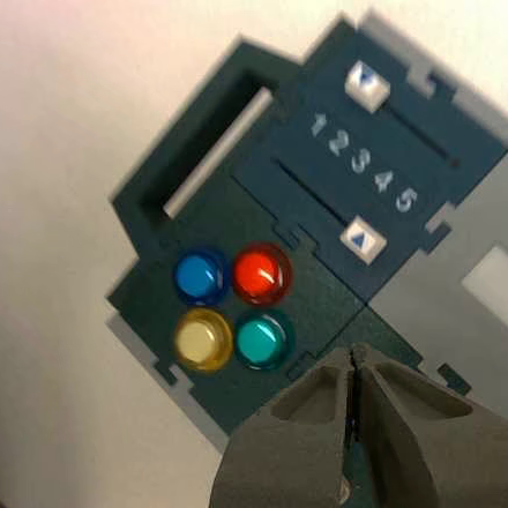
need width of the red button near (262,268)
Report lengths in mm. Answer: 28 mm.
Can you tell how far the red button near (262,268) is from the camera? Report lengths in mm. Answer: 244 mm.
